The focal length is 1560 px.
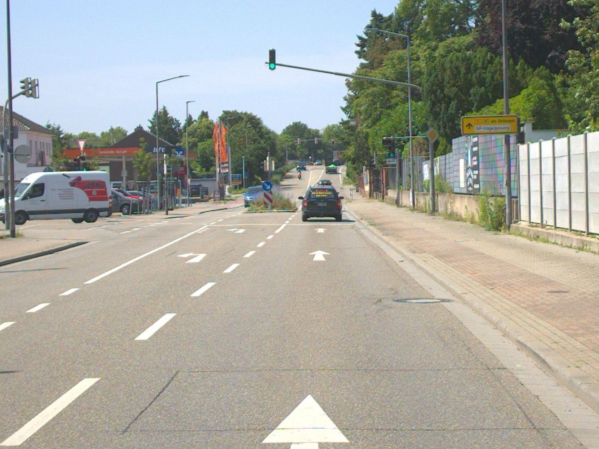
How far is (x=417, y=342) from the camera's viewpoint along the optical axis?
14.6 m

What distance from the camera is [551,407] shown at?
1038 centimetres

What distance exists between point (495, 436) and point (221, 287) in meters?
13.5

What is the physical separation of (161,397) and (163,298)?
9629mm

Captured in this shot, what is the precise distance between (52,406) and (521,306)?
829 cm

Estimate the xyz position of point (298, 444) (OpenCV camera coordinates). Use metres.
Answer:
(0.00, 1.27, 9.04)

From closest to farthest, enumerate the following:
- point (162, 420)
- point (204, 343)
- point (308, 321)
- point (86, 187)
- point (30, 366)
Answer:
point (162, 420), point (30, 366), point (204, 343), point (308, 321), point (86, 187)

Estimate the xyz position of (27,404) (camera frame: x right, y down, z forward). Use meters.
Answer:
(-1.89, 1.25, 10.89)

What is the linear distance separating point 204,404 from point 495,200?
3576cm

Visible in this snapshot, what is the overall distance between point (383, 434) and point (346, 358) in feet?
12.2

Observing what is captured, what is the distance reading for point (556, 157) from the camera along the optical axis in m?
36.4

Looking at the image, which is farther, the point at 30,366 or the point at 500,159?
the point at 500,159

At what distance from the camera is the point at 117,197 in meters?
78.4

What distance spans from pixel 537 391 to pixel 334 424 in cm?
210

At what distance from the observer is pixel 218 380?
12.0m

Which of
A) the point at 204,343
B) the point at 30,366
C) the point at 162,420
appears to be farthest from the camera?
the point at 204,343

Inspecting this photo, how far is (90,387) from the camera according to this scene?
458 inches

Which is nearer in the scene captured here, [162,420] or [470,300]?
[162,420]

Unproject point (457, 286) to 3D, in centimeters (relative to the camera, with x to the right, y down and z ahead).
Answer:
(228, 90, 2243)

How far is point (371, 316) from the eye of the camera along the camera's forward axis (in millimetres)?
17328

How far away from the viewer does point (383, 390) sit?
11.3 m

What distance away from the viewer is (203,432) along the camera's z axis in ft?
31.1

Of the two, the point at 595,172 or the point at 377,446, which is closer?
the point at 377,446
